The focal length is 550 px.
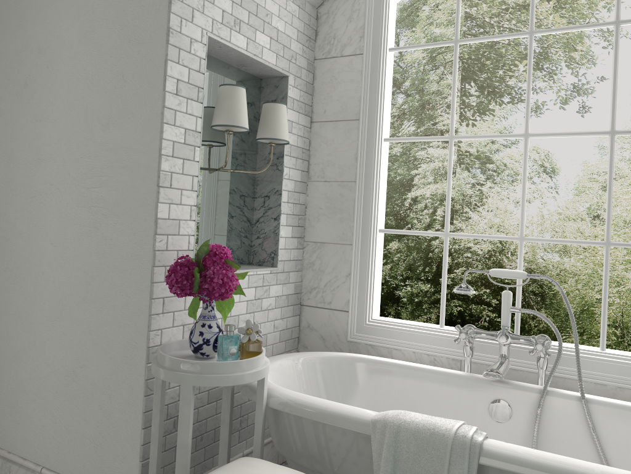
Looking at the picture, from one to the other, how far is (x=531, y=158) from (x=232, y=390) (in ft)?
20.9

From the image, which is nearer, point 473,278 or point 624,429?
point 624,429

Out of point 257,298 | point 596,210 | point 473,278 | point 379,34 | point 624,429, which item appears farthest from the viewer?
point 473,278

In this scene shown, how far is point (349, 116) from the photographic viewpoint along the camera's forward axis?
10.5ft

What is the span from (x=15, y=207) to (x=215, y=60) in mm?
1262

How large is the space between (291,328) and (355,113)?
1323 millimetres

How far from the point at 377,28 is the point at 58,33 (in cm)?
169

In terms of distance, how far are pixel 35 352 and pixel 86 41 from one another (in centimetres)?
150

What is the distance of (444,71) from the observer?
819cm

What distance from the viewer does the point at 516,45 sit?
769 cm

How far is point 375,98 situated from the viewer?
10.3 feet

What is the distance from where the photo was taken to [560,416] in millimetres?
2317

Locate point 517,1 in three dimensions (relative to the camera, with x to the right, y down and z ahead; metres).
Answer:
(2.85, -3.00, 7.71)

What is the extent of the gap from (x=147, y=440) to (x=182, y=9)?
1.83 m

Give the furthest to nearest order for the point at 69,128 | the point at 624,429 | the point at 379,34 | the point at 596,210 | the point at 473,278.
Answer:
the point at 473,278, the point at 596,210, the point at 379,34, the point at 69,128, the point at 624,429

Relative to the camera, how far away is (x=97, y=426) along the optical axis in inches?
94.3

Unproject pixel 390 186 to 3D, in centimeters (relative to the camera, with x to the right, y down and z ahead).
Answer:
(117, -44, 853)

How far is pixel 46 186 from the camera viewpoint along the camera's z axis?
2.65 meters

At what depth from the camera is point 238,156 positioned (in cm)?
303

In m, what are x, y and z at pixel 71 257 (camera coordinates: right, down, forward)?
(-1.13, 0.20, 2.54)

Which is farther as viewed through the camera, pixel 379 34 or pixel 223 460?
pixel 379 34

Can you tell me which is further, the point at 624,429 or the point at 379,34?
the point at 379,34

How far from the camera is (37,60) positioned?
8.98ft
